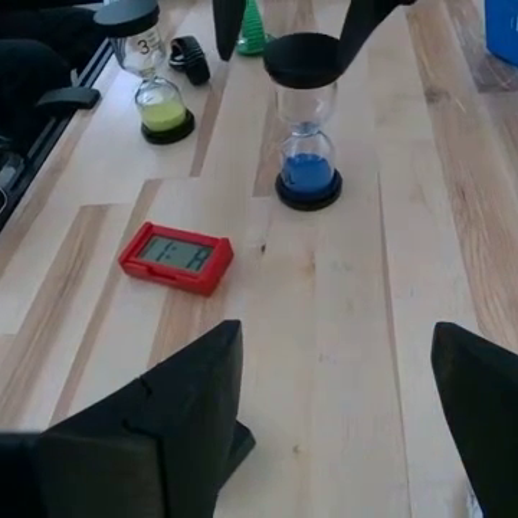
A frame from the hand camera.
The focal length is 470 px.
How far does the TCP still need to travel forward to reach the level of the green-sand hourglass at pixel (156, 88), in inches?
11.8 in.
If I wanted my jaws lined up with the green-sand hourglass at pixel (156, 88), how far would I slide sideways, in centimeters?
12.0 cm to the left.
